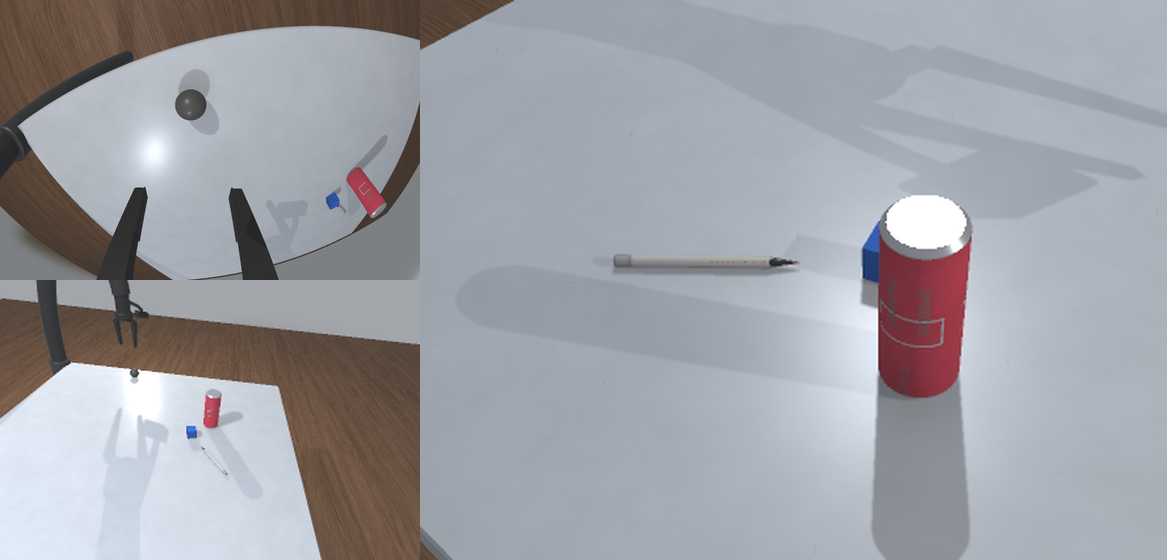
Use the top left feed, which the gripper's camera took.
What's the distance to the can located at (366, 192) from the camera position?
Answer:
0.291 metres
I need to center on the can located at (366, 192). Shift left or right?
Answer:
right
